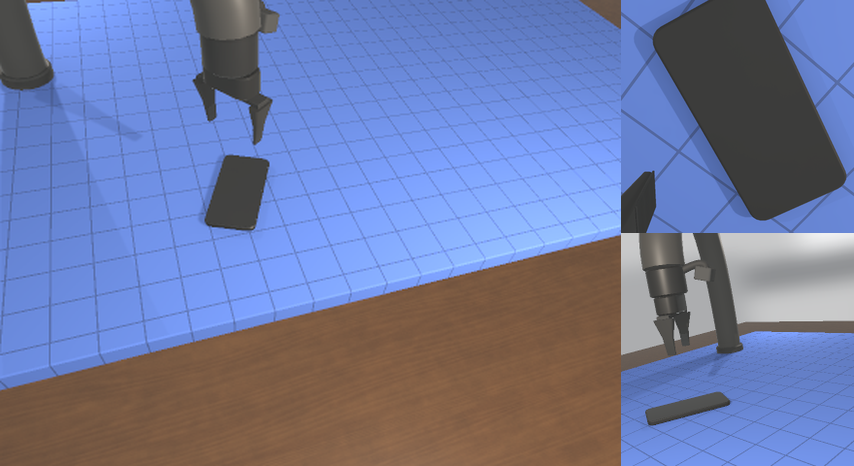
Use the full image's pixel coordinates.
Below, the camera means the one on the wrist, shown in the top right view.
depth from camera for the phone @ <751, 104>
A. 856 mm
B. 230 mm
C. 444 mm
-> B
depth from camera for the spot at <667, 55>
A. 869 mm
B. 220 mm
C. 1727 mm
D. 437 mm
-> B
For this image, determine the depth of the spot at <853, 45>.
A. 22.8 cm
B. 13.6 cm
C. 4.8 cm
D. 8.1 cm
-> A
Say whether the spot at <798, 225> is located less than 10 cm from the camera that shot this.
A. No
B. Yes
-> A
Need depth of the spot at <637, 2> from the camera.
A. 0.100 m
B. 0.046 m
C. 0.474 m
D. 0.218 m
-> D
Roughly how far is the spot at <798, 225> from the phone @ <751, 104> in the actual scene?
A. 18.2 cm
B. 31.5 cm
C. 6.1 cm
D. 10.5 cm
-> D
